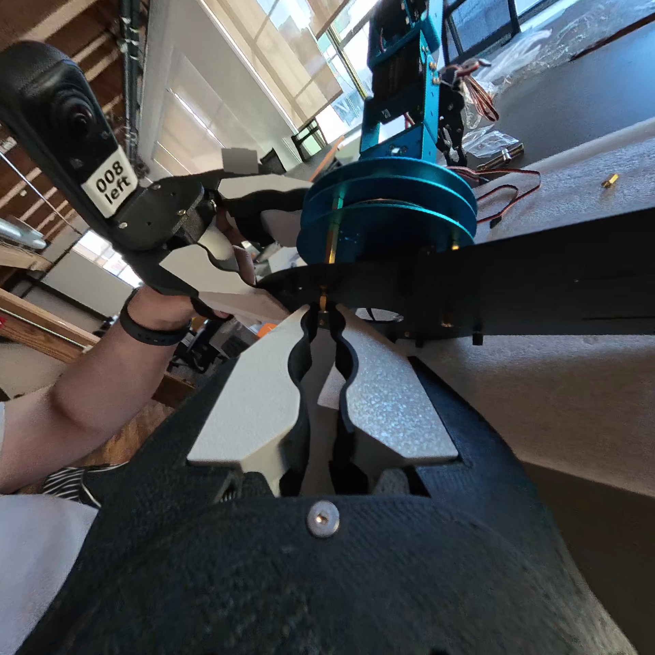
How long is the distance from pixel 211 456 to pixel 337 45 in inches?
184.10

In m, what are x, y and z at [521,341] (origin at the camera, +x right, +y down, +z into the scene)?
(0.132, 0.010, 0.186)

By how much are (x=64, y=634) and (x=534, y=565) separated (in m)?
0.075

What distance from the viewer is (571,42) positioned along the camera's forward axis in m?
0.353

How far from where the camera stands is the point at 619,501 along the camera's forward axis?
0.405 ft

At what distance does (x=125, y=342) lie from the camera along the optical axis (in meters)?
0.289

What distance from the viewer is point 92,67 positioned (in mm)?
3740

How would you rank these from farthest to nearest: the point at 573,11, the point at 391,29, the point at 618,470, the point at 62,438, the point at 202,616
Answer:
the point at 573,11, the point at 62,438, the point at 391,29, the point at 618,470, the point at 202,616

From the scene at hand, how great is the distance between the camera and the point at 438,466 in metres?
0.063

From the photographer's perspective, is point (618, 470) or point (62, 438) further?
point (62, 438)

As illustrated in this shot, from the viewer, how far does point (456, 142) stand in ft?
1.087

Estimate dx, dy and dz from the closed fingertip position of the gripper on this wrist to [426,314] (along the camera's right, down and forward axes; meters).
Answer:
(0.060, 0.006, 0.008)

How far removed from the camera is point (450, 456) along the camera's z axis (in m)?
0.064

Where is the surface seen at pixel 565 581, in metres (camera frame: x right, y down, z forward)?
(0.040, 0.042, 0.046)

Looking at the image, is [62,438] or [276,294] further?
[62,438]

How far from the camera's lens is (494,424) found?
0.561ft

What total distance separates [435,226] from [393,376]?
94mm

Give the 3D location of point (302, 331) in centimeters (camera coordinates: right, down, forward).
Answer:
(-1.0, 0.2, 10.8)

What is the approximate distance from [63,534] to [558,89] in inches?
27.04

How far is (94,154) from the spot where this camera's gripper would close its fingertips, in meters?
0.163

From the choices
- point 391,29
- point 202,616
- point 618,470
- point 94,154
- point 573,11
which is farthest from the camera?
point 573,11

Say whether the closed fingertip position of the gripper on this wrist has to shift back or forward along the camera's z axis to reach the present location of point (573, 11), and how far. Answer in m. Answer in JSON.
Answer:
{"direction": "forward", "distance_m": 0.248}

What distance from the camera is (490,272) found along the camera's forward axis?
103 mm

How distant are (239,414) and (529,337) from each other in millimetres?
195

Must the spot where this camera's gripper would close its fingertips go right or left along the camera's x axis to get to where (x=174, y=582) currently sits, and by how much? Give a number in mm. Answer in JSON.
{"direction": "left", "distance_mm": 22}

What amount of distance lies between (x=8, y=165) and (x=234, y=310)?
20.877ft

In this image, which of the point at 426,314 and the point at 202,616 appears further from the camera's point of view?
the point at 426,314
